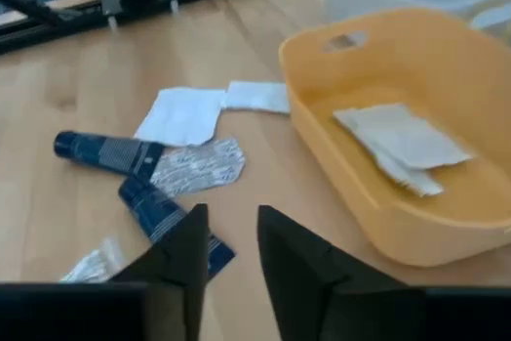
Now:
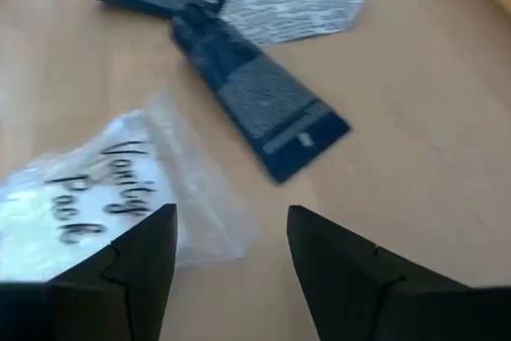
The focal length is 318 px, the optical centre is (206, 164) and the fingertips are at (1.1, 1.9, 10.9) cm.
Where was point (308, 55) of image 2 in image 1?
[211, 201]
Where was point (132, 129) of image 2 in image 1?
[93, 265]
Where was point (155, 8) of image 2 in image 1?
[110, 168]
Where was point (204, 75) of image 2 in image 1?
[141, 225]
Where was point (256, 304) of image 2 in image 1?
out of view
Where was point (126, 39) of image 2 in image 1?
[88, 189]
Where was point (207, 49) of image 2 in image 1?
[142, 207]
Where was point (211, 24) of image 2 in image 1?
[145, 191]
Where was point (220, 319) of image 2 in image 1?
out of view
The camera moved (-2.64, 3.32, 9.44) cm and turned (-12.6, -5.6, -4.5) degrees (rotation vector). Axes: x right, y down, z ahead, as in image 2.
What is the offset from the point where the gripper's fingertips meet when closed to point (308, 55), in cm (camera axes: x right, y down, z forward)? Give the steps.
In image 1: (211, 201)
Lens distortion: small
Without the rotation = (211, 201) rotated by (12.6, 5.6, 4.5) degrees = (242, 132)
Shift in y = 132 − 55 = 77 px
Pixels from centre = 132 − 164 = -32 px
Depth = (focal length × move down − pixels from centre × move ahead) ÷ shift = (318 × 3.32 − (-32) × 9.44) ÷ 77 = (1055.76 − (-302.08)) ÷ 77 = 1357.84 ÷ 77 = 17.6 cm
Right of the camera = (x − centre x) × depth ÷ focal length = (308 − 206) × 17.6 ÷ 318 = 5.6 cm
Down from the camera = (y − centre y) × depth ÷ focal length = (55 − 164) × 17.6 ÷ 318 = -6.0 cm
Offset = (right, down, depth) − fingertips = (5.6, -6.0, 17.6) − (1.1, 1.9, 10.9) = (4.5, -7.9, 6.7) cm
Between the fingers? no
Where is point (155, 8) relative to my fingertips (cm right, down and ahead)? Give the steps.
In image 1: (110, 168)
Lens distortion: small
Without the rotation = (110, 168) rotated by (12.6, 5.6, 4.5) degrees = (144, 91)
Shift in y = 91 − 8 = 83 px
Pixels from centre = 91 − 164 = -73 px
Depth = (focal length × move down − pixels from centre × move ahead) ÷ shift = (318 × 3.32 − (-73) × 9.44) ÷ 83 = (1055.76 − (-689.12)) ÷ 83 = 1744.88 ÷ 83 = 21.0 cm
Right of the camera = (x − centre x) × depth ÷ focal length = (155 − 206) × 21.0 ÷ 318 = -3.4 cm
Down from the camera = (y − centre y) × depth ÷ focal length = (8 − 164) × 21.0 ÷ 318 = -10.3 cm
Offset = (right, down, depth) − fingertips = (-3.4, -10.3, 21.0) − (1.1, 1.9, 10.9) = (-4.5, -12.2, 10.1) cm
Between the fingers? no
